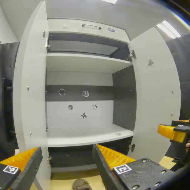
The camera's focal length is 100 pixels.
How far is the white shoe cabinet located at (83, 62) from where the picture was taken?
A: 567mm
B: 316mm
A: 567mm
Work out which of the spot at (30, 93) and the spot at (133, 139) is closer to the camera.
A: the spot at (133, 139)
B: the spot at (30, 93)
B: the spot at (30, 93)
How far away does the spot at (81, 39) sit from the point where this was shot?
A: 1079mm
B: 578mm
B: 578mm
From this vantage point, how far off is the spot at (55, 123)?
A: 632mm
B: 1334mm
A: 632mm
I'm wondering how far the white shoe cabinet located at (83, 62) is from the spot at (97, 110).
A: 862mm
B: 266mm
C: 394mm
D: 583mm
C: 394mm
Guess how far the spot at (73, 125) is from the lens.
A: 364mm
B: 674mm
B: 674mm
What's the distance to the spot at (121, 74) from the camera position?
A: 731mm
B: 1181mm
A: 731mm
